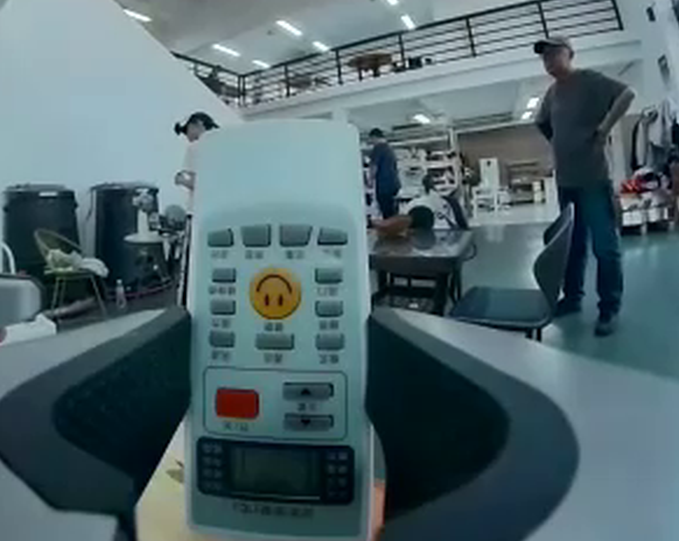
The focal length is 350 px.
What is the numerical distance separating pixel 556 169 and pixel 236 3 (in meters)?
7.880

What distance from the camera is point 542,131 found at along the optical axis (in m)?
2.111

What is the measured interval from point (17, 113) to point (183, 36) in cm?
713.9

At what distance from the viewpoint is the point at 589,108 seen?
1.657 metres

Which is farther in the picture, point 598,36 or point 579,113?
point 598,36

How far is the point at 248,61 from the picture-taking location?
27.909 feet

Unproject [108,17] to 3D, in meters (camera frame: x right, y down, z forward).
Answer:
(-2.463, -2.525, 2.563)

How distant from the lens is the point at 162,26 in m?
6.901

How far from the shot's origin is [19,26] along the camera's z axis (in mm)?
1714

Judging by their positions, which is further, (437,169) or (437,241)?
(437,169)

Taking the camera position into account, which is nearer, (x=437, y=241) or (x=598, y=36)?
(x=437, y=241)

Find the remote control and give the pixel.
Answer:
(281, 336)

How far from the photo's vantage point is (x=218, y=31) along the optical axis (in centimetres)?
678.1

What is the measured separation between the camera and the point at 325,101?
6079 mm

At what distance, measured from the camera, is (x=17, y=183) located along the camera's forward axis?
205.5cm

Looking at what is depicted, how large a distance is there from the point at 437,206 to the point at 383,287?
0.567 m

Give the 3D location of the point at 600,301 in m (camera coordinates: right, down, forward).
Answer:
(1.519, 0.275, 1.966)

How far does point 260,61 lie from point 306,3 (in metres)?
3.259
